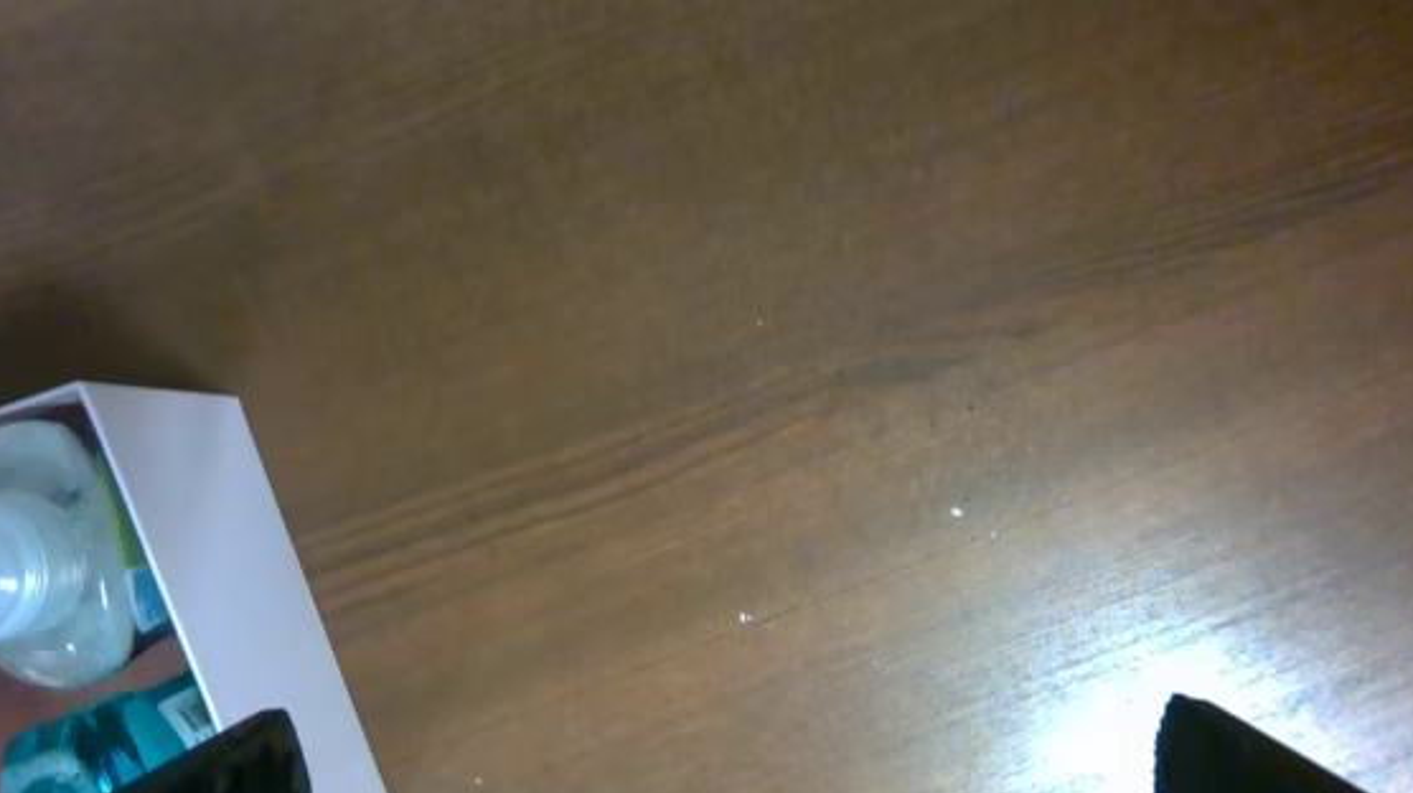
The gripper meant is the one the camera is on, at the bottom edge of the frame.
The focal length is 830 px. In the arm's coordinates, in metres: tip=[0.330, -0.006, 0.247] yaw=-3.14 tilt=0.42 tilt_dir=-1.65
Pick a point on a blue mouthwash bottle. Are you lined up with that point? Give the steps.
Blue mouthwash bottle: at (77, 758)
Where the gripper would land: (679, 532)
Error right in the image ≈ -0.174 m
Error up in the image ≈ -0.054 m
Image right, in the arm's axes = (cos(yaw), sin(yaw)) = (cos(-3.14), sin(-3.14)) = (-1.000, -0.002)
Image up, in the arm's axes = (-sin(yaw), cos(yaw)) = (0.002, -1.000)
Move = error right × image right + error up × image up = -0.174 × (-1.000, -0.002) + (-0.054) × (0.002, -1.000) = (0.174, 0.054) m
New position = tip + move = (0.330, -0.006) + (0.174, 0.054) = (0.504, 0.048) m
Length of the move = √(0.174² + 0.054²) = 0.182 m
Lined up (within 0.02 m)? 0.182 ≥ 0.02, so no
